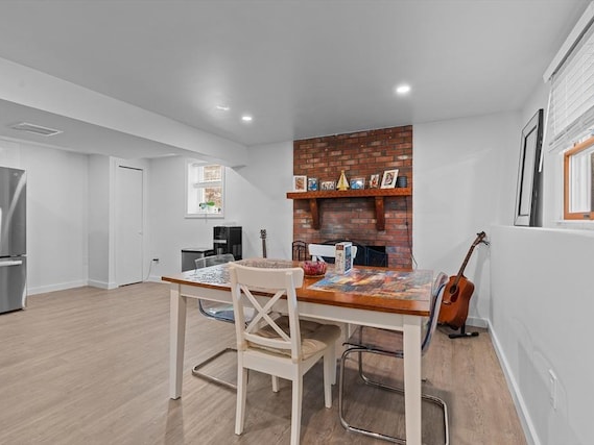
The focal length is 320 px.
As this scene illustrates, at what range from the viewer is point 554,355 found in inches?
53.5

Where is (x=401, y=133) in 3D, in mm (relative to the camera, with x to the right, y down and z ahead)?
(1324, -1124, 4024)

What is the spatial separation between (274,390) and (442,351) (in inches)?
65.4

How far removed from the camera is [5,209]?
4.07 metres

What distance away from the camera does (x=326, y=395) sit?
205 centimetres

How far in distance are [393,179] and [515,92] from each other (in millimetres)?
1466

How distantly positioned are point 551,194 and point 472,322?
192 cm

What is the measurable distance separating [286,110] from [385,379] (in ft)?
9.07

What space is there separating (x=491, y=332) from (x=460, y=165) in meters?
1.87

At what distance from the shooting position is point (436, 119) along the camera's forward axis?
374cm

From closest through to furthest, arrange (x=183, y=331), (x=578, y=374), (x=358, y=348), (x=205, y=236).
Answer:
(x=578, y=374) → (x=358, y=348) → (x=183, y=331) → (x=205, y=236)

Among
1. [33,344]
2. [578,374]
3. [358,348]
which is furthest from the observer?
[33,344]

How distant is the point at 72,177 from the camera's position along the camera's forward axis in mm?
5540

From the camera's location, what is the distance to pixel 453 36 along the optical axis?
2.05 meters

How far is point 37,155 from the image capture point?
199 inches

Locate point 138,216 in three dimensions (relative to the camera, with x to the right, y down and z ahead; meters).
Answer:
(-3.00, -0.12, 6.04)

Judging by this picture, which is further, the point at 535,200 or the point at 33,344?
the point at 33,344

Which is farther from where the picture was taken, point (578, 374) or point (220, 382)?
point (220, 382)

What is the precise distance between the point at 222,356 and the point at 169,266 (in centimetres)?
363

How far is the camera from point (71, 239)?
555 cm

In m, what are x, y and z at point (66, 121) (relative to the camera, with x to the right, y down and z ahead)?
(-2.07, -0.91, 2.87)

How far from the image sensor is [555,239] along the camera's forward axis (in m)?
1.39

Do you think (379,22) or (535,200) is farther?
(535,200)
